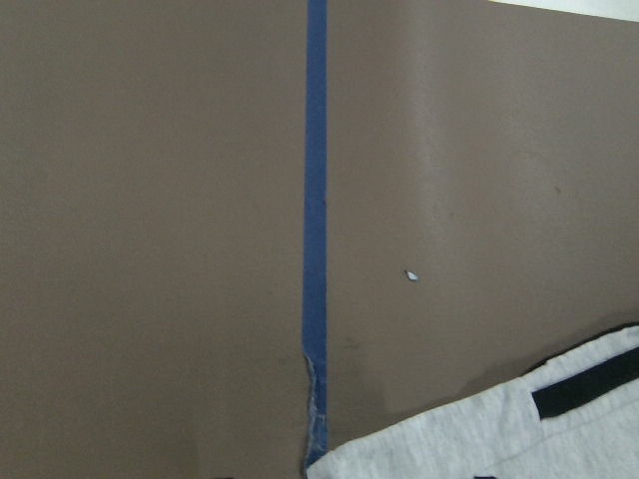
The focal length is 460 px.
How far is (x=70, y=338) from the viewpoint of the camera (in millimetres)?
178

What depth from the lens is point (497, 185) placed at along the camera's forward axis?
8.94 inches

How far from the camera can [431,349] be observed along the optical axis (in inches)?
7.72

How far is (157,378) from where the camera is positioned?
0.582ft

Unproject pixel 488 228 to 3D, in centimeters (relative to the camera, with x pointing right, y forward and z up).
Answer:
(7.9, 21.9, 0.7)

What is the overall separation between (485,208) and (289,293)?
103 millimetres

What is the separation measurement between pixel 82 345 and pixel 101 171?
0.244 ft

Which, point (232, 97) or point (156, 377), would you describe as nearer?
point (156, 377)

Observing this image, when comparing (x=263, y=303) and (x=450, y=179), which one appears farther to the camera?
(x=450, y=179)

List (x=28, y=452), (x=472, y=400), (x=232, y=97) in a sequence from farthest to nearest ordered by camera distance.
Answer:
(x=232, y=97) → (x=472, y=400) → (x=28, y=452)

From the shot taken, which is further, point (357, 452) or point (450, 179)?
point (450, 179)

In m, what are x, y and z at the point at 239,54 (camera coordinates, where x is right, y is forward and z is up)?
(-0.040, 0.230, 0.093)

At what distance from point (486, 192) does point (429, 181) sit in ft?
0.094

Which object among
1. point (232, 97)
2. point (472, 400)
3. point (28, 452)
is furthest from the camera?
point (232, 97)

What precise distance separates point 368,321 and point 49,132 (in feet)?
0.531

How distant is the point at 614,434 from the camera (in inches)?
7.65

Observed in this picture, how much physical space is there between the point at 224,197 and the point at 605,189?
190mm

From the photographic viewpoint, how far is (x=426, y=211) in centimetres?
21.7

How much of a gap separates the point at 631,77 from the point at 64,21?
0.995ft

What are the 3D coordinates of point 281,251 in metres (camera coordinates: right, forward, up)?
(-0.017, 0.201, -0.004)

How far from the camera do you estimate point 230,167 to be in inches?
8.27

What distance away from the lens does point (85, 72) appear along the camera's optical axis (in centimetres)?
21.5

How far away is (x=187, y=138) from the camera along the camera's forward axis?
0.695 feet
